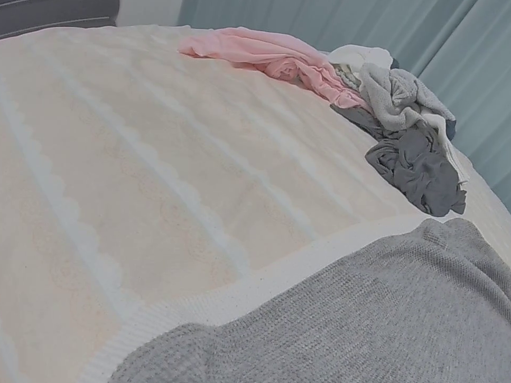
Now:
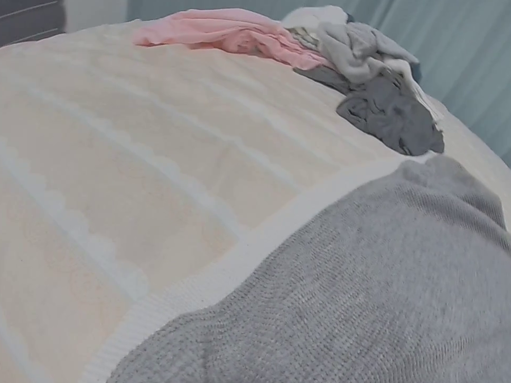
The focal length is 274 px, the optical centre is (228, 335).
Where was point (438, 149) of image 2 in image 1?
[459, 210]
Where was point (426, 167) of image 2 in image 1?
[446, 227]
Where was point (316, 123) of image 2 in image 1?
[344, 168]
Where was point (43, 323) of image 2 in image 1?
[36, 336]
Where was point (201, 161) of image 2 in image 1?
[223, 193]
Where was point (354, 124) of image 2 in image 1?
[381, 174]
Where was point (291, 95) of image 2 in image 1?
[324, 135]
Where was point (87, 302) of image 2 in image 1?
[84, 325]
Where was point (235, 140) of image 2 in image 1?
[261, 175]
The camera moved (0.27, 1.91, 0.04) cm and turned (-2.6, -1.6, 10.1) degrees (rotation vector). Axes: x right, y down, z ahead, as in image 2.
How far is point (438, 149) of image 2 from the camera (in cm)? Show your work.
In image 1: (459, 210)
Lens distortion: too large to triangulate
Estimated depth ≈ 36.1 cm
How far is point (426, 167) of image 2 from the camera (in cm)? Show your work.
In image 1: (446, 227)
Lens distortion: too large to triangulate
Estimated depth ≈ 24.5 cm
